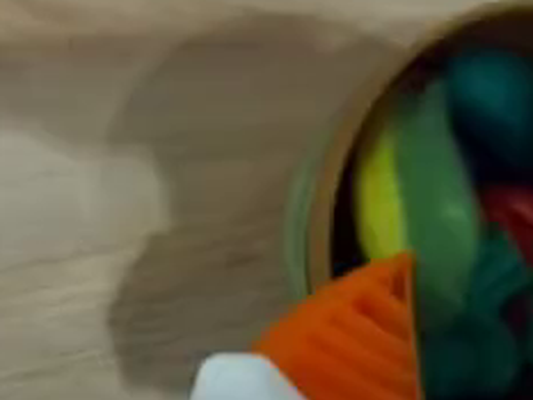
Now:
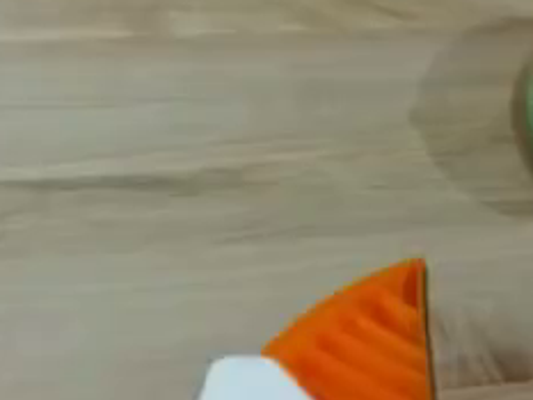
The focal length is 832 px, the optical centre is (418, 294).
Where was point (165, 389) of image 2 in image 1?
out of view
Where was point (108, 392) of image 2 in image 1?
out of view
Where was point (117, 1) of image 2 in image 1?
out of view
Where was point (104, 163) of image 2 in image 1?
out of view
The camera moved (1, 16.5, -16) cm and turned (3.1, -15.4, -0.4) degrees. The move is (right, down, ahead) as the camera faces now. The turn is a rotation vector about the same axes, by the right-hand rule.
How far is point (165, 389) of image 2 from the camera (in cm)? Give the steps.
In image 1: out of view, so can't triangulate
Depth by eye: about 33.6 cm
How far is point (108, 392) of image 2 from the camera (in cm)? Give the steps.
In image 1: out of view, so can't triangulate
Depth by eye: about 33.4 cm
